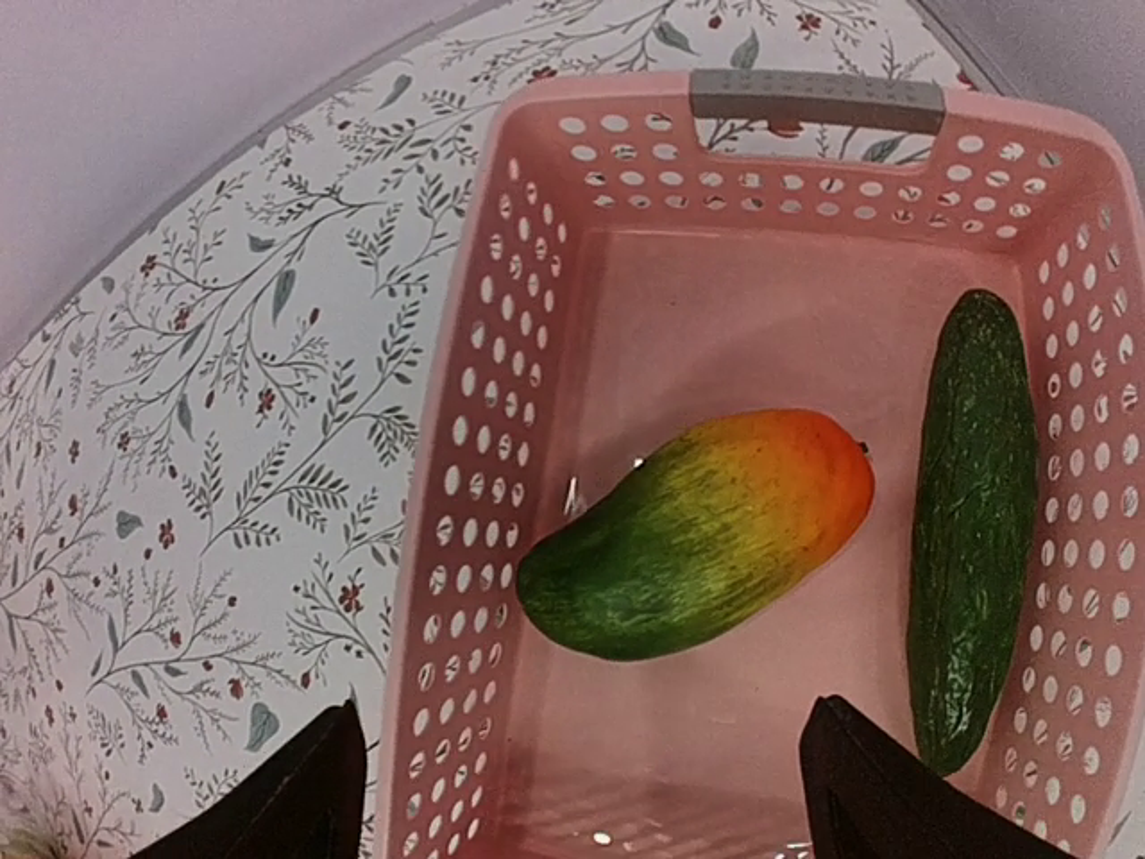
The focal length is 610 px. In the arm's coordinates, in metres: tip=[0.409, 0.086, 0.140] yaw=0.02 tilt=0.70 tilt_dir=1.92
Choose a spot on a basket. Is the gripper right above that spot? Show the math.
Basket: at (653, 285)
Going straight down, the gripper lands at: (659, 655)
Error right in the picture: about 0.000 m
Error up in the picture: about 0.138 m
Picture right, in the arm's axes = (cos(yaw), sin(yaw)) = (cos(0.02), sin(0.02)) = (1.000, 0.020)
Picture up, in the arm's axes = (-sin(yaw), cos(yaw)) = (-0.020, 1.000)
Move = error right * picture right + error up * picture up = 0.000 * (1.000, 0.020) + 0.138 * (-0.020, 1.000) = (-0.003, 0.138) m
Goal = tip + move = (0.409, 0.086) + (-0.003, 0.138) = (0.406, 0.224) m
Length of the move = sqrt((-0.003)^2 + 0.138^2) = 0.138 m
Lined up (within 0.02 m)? 0.138 >= 0.02, so no
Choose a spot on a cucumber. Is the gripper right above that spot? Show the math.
Cucumber: at (975, 505)
Going straight down, the gripper lands at: (659, 655)
Error right in the picture: about 0.103 m
Error up in the picture: about 0.039 m
Picture right, in the arm's axes = (cos(yaw), sin(yaw)) = (cos(0.02), sin(0.02)) = (1.000, 0.020)
Picture up, in the arm's axes = (-sin(yaw), cos(yaw)) = (-0.020, 1.000)
Move = error right * picture right + error up * picture up = 0.103 * (1.000, 0.020) + 0.039 * (-0.020, 1.000) = (0.102, 0.041) m
Goal = tip + move = (0.409, 0.086) + (0.102, 0.041) = (0.511, 0.127) m
Length of the move = sqrt(0.102^2 + 0.041^2) = 0.110 m
Lined up (within 0.02 m)? 0.110 >= 0.02, so no
